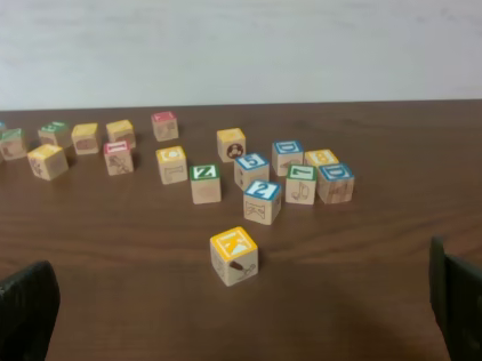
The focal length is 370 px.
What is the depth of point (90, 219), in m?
0.38
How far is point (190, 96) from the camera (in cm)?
60.8
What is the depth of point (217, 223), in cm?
36.8
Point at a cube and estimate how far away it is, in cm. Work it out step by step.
Position in the image: (205, 173)
Edges: (204, 166), (207, 202)
Size in the image = sqrt((207 - 204)^2 + (202 - 166)^2) = 36 px
Physical size ≈ 3.9 cm
Depth = focal length * physical size / size in the image = 370 * 3.9 / 36 = 40.1 cm
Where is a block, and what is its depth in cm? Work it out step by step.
Position in the image: (233, 247)
Edges: (225, 232), (244, 279)
Size in the image = sqrt((244 - 225)^2 + (279 - 232)^2) = 51 px
Physical size ≈ 4.1 cm
Depth = focal length * physical size / size in the image = 370 * 4.1 / 51 = 29.7 cm
